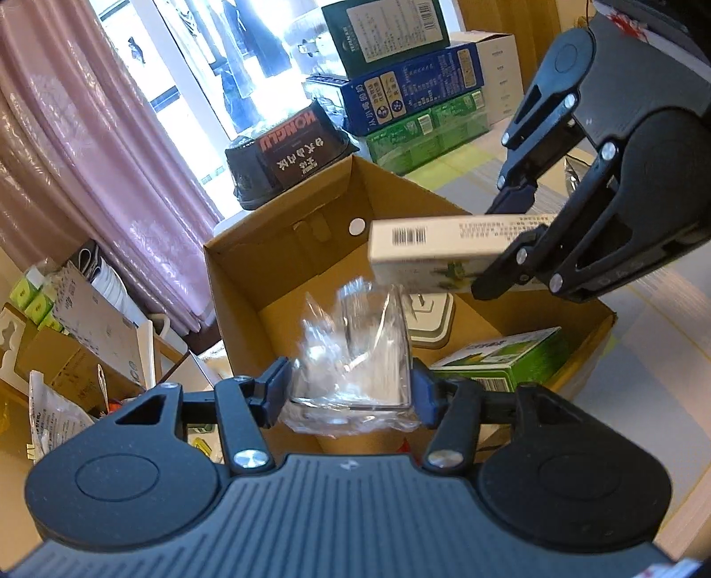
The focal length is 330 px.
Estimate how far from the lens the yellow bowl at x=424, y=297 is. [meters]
not found
Can you tell how far the open cardboard box at x=276, y=222 is from the camera? [meters]
0.363
